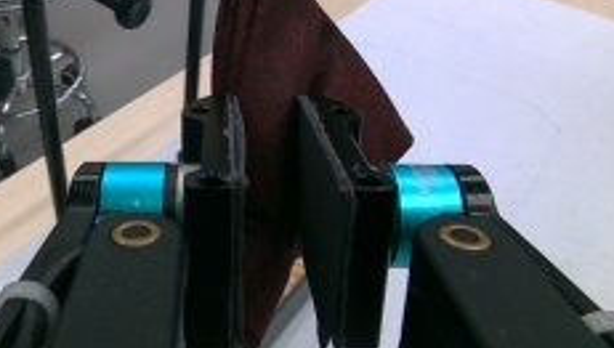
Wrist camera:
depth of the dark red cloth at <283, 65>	11.4 centimeters.
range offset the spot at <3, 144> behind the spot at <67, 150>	79.2 centimeters.
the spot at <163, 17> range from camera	172.2 centimeters.
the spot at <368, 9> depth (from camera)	55.2 centimeters.
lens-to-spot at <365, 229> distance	7.9 centimeters.
